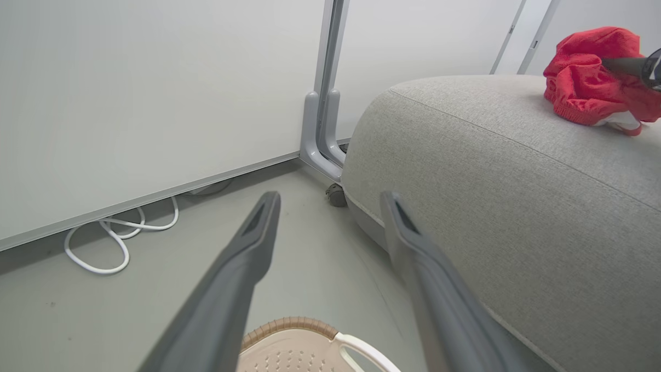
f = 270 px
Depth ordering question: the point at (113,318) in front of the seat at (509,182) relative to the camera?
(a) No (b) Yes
a
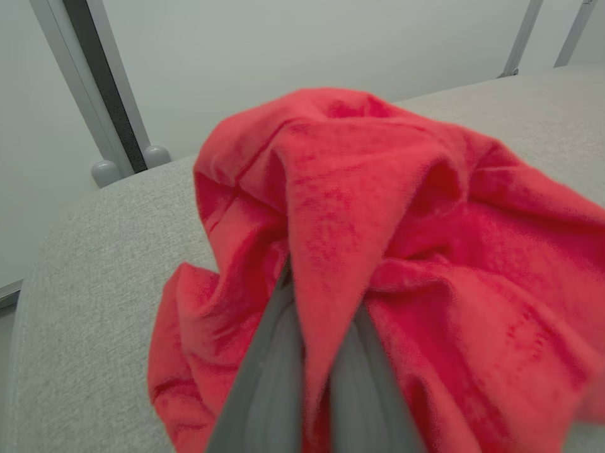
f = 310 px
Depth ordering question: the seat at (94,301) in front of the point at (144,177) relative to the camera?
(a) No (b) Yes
b
